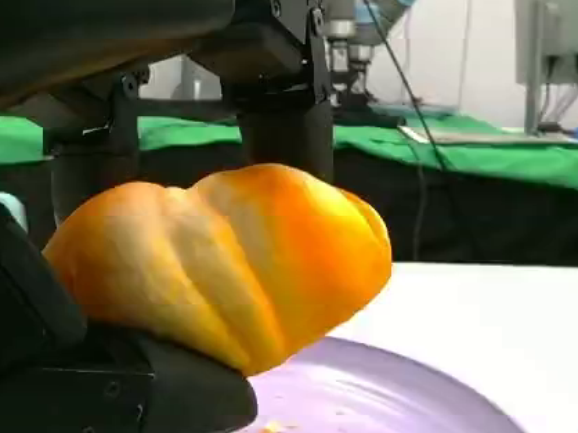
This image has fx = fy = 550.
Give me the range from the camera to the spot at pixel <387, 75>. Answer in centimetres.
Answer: 184.7 centimetres
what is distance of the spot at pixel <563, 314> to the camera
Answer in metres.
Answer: 0.441 metres
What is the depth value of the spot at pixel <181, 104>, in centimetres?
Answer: 100.6 centimetres
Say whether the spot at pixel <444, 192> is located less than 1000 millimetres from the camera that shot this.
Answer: Yes
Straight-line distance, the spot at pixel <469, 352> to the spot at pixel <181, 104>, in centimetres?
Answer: 77.2 centimetres
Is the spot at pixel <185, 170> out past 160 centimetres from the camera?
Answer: No
